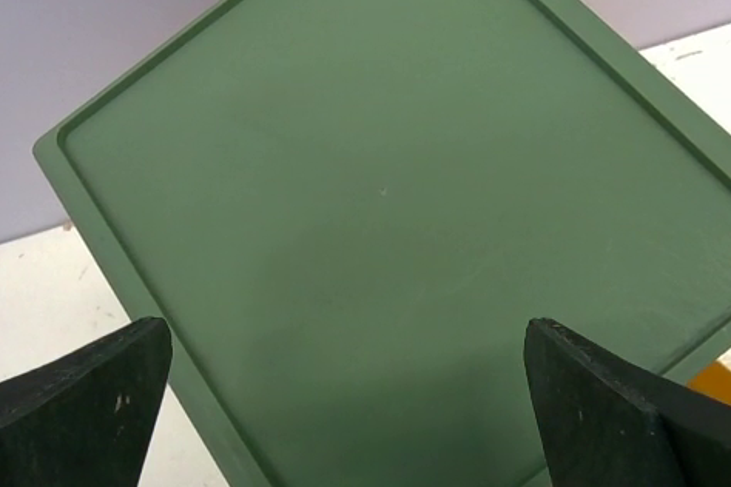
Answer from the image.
Which direction and how far sideways to align the fingertips with the drawer chest @ 410,241 (millimetres)?
right 19
In gripper-forward terms, how far away is the drawer chest @ 410,241 from the tips (millimetres)? Just the number.
43
